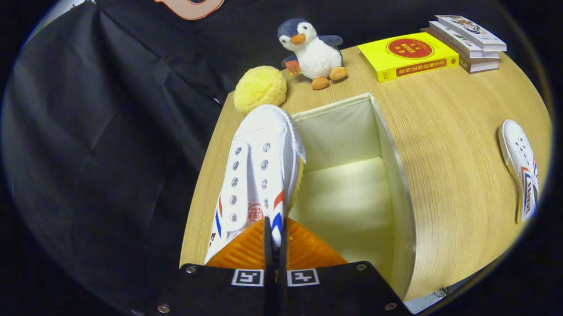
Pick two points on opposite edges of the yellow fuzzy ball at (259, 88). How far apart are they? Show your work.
Real span ~ 15.2 cm
Endpoints: (233, 95), (287, 81)
Apparent span = sqrt((287 - 233)**2 + (95 - 81)**2) = 56 px
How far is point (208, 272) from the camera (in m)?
0.062
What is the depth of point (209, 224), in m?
0.390
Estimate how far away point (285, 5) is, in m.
0.507
